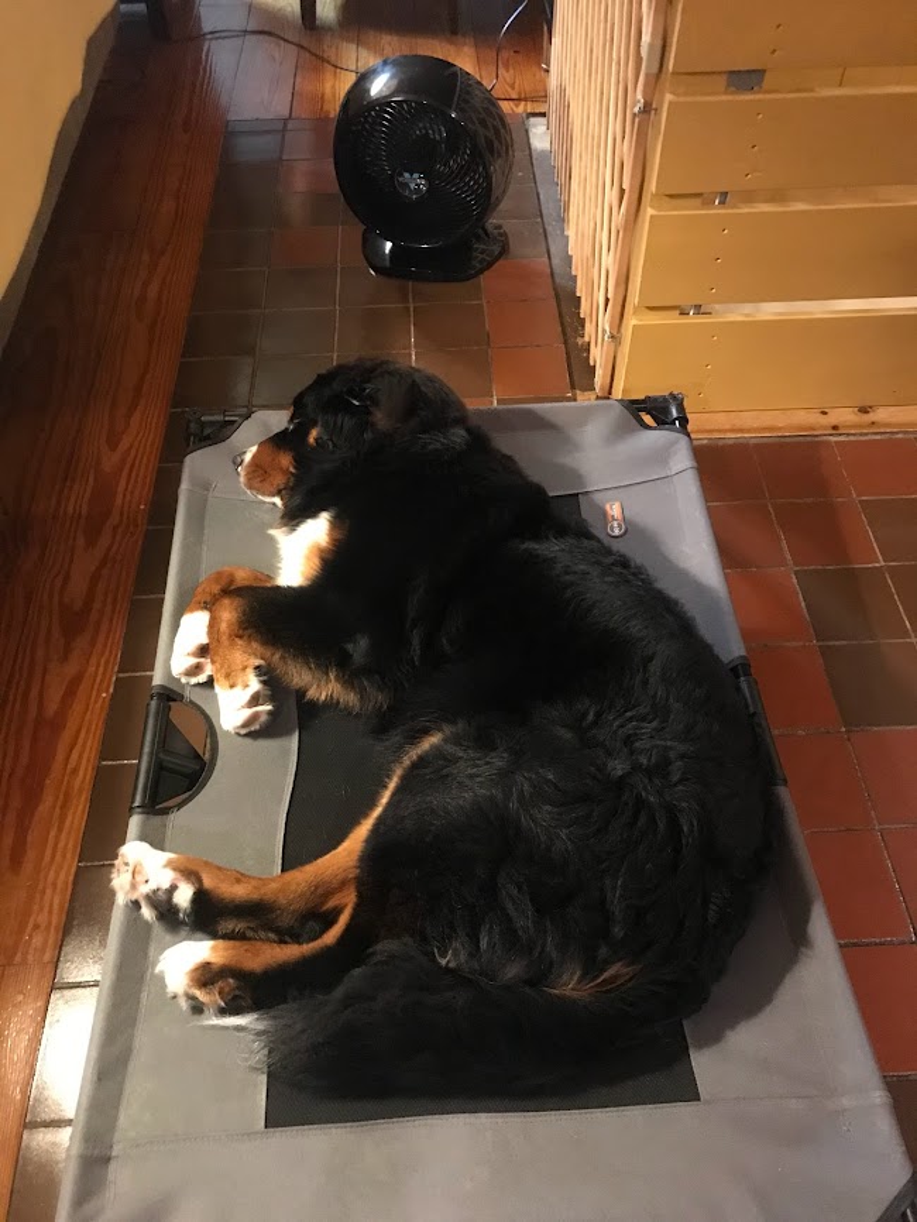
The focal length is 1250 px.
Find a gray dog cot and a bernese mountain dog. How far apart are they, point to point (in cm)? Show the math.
Gray dog cot: at (474, 1163), depth: about 130.5 cm
Bernese mountain dog: at (491, 766), depth: about 138.9 cm
Difference across the image: about 40.5 cm
Depth difference = 138.9 - 130.5 = 8.4 cm
Total distance = sqrt(difference across the image^2 + depth difference^2) = sqrt(40.5^2 + 8.4^2) = 41.4 cm
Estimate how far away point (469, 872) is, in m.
1.322
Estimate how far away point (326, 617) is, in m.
1.585
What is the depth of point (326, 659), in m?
1.588
